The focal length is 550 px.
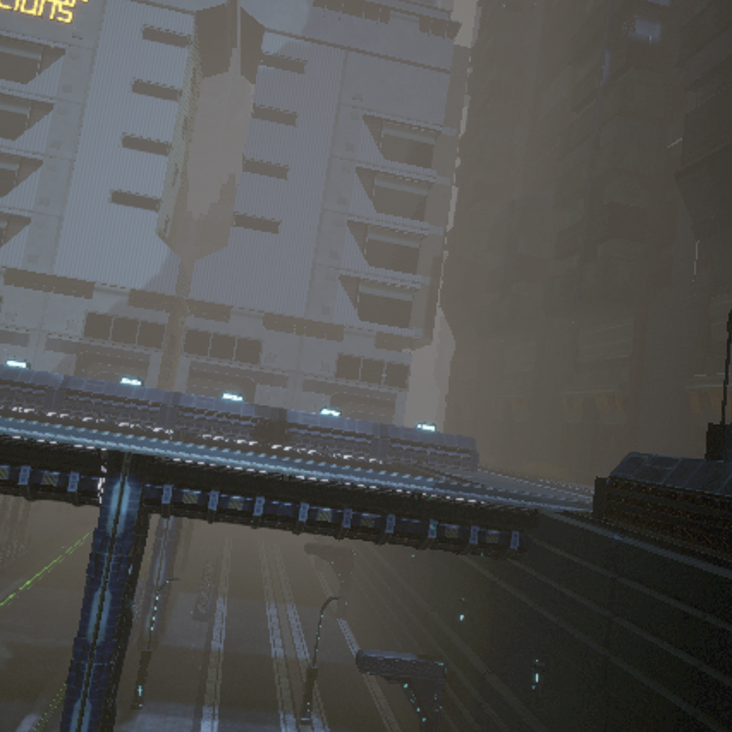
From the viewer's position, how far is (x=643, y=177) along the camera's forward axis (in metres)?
38.7

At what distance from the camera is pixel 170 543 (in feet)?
95.5

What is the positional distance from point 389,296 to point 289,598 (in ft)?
107

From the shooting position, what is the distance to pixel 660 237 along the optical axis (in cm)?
3794

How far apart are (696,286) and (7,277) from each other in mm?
57786

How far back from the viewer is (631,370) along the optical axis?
37403 mm

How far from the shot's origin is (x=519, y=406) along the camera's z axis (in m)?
49.7

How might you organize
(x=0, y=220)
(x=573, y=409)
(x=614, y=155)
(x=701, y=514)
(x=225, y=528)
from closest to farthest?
1. (x=701, y=514)
2. (x=614, y=155)
3. (x=573, y=409)
4. (x=0, y=220)
5. (x=225, y=528)

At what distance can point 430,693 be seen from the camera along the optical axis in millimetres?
21927

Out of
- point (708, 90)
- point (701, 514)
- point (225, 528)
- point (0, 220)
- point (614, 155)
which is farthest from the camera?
point (225, 528)

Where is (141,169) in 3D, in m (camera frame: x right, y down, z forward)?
(-23.27, -20.27, 54.74)

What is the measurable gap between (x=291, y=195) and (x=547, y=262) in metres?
26.6

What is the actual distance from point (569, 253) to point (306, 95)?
34474mm

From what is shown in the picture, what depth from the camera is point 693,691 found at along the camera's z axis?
11539 millimetres

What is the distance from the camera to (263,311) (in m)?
55.9

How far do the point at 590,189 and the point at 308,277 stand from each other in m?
28.1

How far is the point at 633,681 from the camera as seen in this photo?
13043 millimetres

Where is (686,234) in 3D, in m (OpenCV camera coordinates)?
(19.29, -8.02, 35.78)

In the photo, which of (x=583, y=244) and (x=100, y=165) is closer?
(x=583, y=244)

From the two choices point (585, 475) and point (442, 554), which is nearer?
point (442, 554)

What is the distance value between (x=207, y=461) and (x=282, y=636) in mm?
23837

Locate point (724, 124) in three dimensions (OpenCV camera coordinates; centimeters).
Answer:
(1785, -1218, 2984)

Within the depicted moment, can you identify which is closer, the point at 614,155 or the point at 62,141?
the point at 614,155
